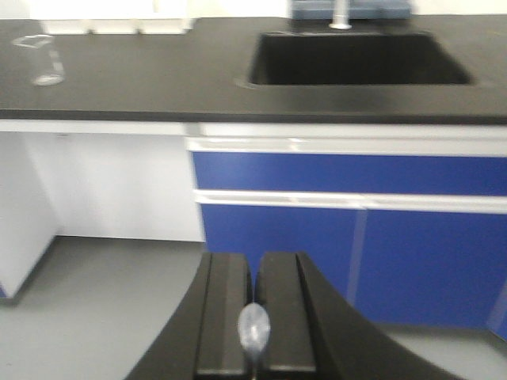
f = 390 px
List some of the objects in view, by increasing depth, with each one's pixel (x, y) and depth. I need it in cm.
- blue cabinet: [220, 170]; 86.8 cm
- clear glass cup: [47, 66]; 88.0 cm
- blue cabinet: [326, 235]; 94.4 cm
- blue cabinet: [444, 269]; 96.4 cm
- blue cabinet: [502, 331]; 105.6 cm
- black sink: [280, 58]; 122.4 cm

